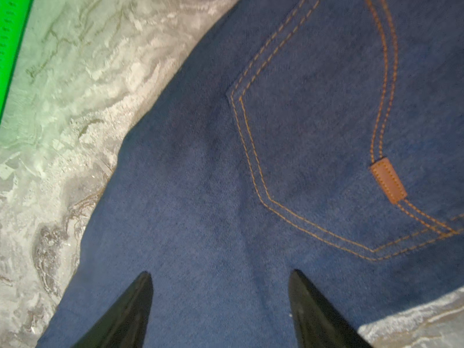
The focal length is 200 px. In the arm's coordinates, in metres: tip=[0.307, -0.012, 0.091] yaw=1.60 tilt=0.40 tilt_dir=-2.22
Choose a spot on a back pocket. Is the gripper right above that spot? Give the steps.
Back pocket: pixel (315, 151)
Going straight down, the gripper lands at: (242, 222)
Error right in the picture ≈ 0.047 m
Error up in the picture ≈ 0.054 m
Picture right, in the arm's axes = (cos(yaw), sin(yaw)) = (cos(1.60), sin(1.60)) = (-0.029, 1.000)
Picture up, in the arm's axes = (-sin(yaw), cos(yaw)) = (-1.000, -0.029)
Move = error right × picture right + error up × picture up = 0.047 × (-0.029, 1.000) + 0.054 × (-1.000, -0.029) = (-0.055, 0.045) m
Goal = tip + move = (0.307, -0.012) + (-0.055, 0.045) = (0.252, 0.033) m
Length of the move = √((-0.055)² + 0.045²) = 0.071 m
Lined up (within 0.02 m)? 0.071 ≥ 0.02, so no
